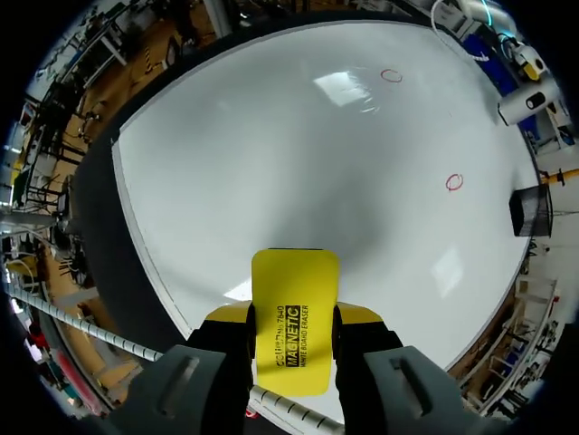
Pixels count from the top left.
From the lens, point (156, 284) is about 0.160 metres away.
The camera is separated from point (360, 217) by 0.166 metres.
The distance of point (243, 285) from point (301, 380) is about 0.100 metres.
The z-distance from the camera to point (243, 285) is 0.162 metres.
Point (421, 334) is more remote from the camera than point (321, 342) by 0.073 metres.
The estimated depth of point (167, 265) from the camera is 0.161 metres.
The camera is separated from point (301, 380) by 0.082 metres.
